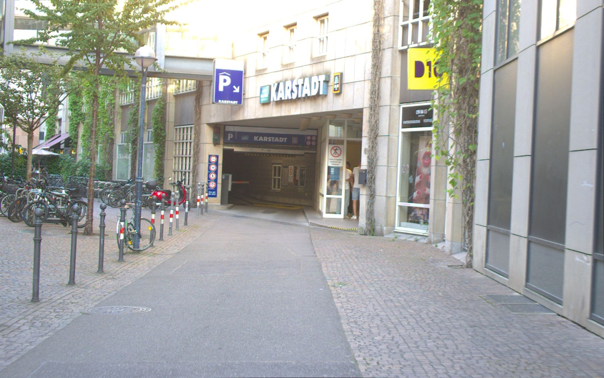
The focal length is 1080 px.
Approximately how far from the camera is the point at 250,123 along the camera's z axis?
4006cm

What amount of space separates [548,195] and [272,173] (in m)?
36.8

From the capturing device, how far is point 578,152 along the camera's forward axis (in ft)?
37.2

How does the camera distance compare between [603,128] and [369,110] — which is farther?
[369,110]

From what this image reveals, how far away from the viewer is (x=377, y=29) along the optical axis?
92.1 feet

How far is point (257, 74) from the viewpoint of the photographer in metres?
36.8

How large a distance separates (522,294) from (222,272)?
197 inches

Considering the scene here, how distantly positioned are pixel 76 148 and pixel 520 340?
58435mm

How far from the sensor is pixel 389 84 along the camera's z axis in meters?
27.1

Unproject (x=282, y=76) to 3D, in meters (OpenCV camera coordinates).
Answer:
(-0.58, -3.45, 34.43)

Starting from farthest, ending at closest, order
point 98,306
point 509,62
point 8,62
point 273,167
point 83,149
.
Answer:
point 83,149, point 273,167, point 8,62, point 509,62, point 98,306

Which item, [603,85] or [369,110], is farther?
[369,110]

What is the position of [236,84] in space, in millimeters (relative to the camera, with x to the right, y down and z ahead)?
(-2150, -3378, 36581)

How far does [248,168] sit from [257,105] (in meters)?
16.3

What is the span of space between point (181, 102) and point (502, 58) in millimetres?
30984

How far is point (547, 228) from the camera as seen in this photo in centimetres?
1305

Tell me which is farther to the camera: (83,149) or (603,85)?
(83,149)

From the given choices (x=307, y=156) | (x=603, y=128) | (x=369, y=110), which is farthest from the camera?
(x=307, y=156)

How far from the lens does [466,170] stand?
20.9 m

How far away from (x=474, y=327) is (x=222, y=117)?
30.1 meters

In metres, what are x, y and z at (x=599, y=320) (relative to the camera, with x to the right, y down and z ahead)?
(2.86, 1.28, 10.29)

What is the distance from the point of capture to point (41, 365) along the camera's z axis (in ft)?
28.8

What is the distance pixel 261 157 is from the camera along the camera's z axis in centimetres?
5126
